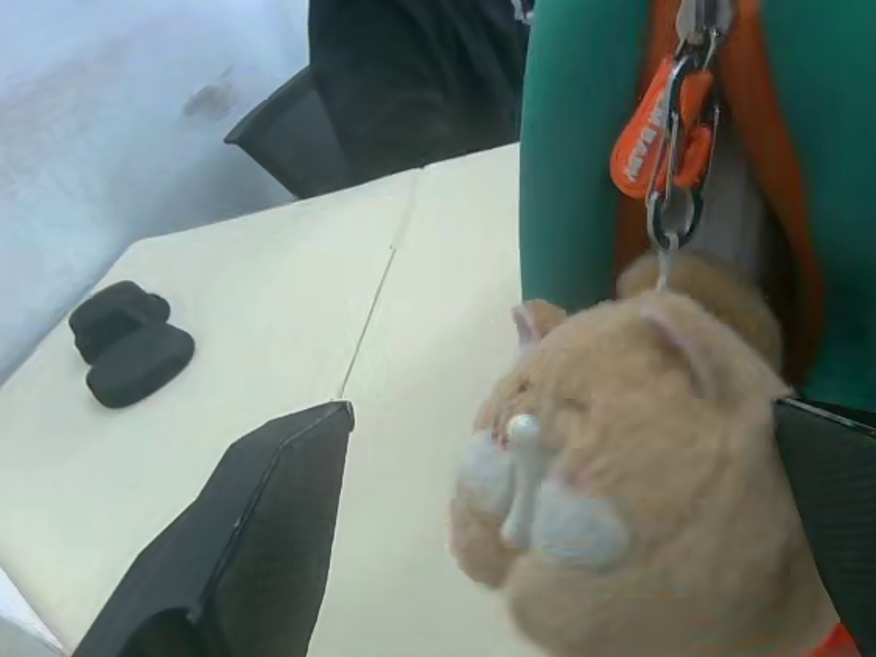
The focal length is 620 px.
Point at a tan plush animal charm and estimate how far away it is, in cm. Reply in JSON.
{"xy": [648, 498], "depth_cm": 9.1}
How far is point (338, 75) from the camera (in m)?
0.815
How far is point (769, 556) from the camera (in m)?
0.089
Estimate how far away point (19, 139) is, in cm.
63.3
